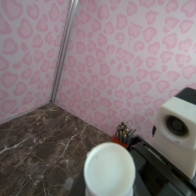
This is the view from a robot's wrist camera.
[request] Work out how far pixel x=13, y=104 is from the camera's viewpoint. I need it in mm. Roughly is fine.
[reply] Roughly 602 millimeters
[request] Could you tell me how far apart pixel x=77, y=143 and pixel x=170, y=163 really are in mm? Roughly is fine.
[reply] Roughly 529 millimeters
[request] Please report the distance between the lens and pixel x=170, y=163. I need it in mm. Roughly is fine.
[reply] Roughly 124 millimeters
